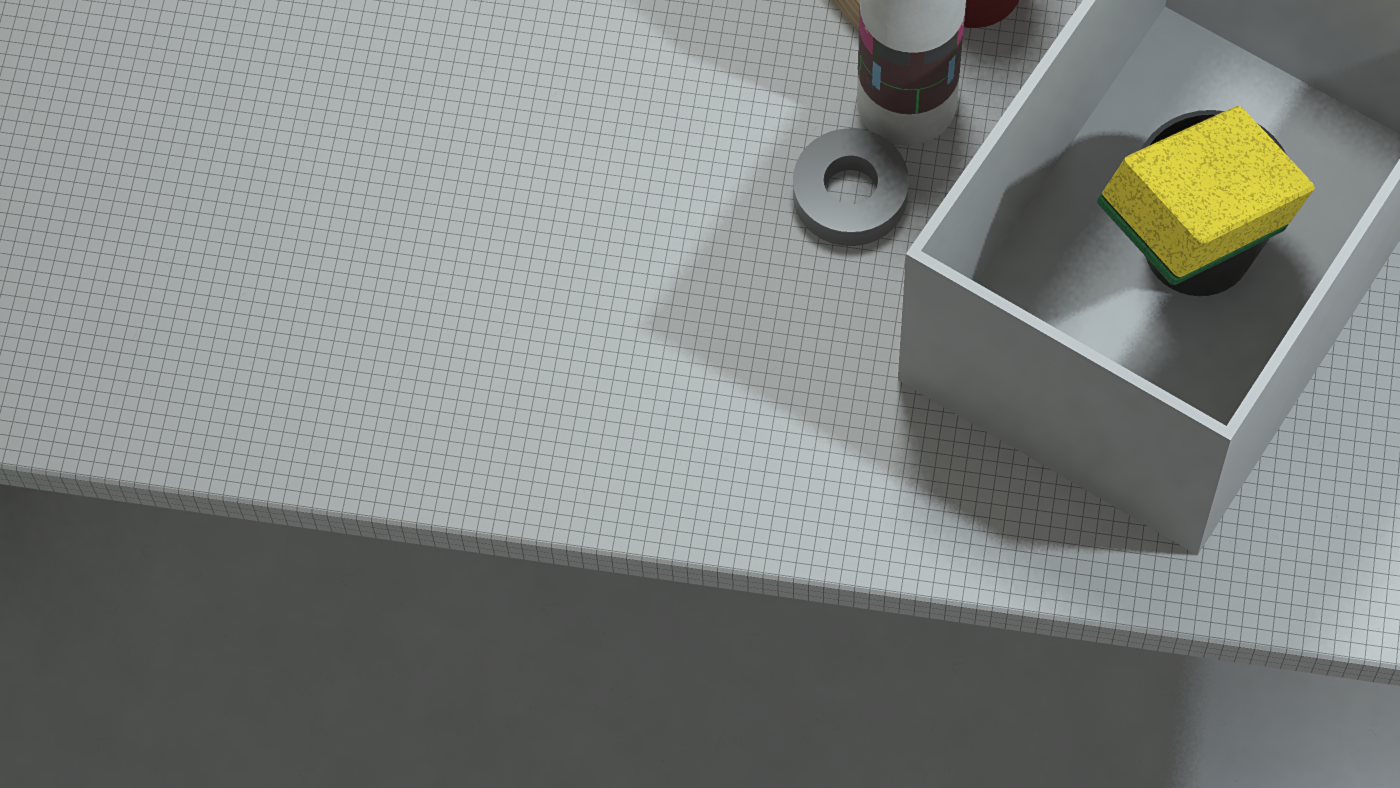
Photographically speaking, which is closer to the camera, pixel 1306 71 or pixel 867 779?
pixel 1306 71

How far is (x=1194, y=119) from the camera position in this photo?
2.07 meters

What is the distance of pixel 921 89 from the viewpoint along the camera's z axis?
2.10m

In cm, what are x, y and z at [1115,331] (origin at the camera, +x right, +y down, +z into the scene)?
(24.1, -3.6, 210.8)

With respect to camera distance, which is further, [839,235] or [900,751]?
[900,751]

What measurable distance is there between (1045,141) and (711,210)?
0.20 m

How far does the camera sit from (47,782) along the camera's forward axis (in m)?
2.66

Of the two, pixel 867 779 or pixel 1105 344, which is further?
pixel 867 779

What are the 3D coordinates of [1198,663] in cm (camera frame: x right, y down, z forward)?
(36.7, 19.8, 267.2)

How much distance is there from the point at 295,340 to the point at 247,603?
625mm

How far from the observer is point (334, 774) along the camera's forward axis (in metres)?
2.65

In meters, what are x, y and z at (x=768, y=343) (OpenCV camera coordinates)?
(0.040, -0.029, 2.113)

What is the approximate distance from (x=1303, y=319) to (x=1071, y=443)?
0.17 metres

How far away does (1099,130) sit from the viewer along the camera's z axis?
7.085ft

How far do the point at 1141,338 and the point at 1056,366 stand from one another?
0.548ft

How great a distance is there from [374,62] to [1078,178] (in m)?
0.43

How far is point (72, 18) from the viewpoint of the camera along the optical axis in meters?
2.21

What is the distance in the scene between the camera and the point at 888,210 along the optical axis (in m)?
2.12

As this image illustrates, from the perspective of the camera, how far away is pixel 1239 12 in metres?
2.15

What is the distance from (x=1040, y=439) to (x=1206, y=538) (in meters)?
0.11

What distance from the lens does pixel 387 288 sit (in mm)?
2133
